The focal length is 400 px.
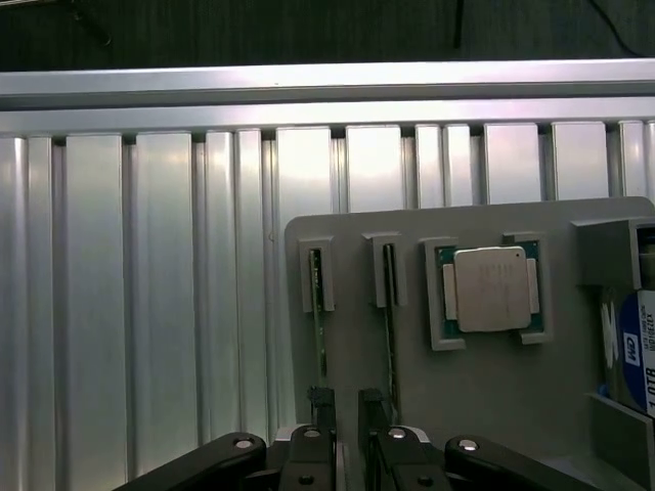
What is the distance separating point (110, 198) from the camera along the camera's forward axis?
0.225 metres

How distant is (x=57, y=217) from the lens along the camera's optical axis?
8.90 inches

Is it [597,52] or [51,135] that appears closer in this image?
[51,135]

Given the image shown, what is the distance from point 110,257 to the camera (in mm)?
224

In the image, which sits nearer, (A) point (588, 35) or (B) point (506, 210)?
(B) point (506, 210)

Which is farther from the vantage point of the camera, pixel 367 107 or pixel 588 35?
pixel 588 35

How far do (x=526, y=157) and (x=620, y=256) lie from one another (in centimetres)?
7.3

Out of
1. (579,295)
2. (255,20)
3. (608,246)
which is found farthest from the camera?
(255,20)

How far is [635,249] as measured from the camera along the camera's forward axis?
0.184 metres

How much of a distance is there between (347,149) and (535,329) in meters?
0.140

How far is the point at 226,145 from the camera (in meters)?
0.228

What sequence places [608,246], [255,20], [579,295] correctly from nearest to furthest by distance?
[608,246] → [579,295] → [255,20]

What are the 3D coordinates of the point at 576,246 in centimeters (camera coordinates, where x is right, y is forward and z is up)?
(13.9, 22.1, 0.2)

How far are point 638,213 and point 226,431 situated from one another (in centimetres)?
26.1

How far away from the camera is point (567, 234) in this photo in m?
0.222

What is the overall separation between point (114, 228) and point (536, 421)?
10.12 inches

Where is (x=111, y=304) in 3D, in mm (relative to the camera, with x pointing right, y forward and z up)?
(-120, 223, -30)

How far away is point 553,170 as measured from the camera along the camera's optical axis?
9.12 inches

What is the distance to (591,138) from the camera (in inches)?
9.10

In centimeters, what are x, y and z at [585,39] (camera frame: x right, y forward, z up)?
(73.3, 112.7, 59.7)

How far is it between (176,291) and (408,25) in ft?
3.725

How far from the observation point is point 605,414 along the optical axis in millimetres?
208

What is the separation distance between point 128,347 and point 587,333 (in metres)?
0.255
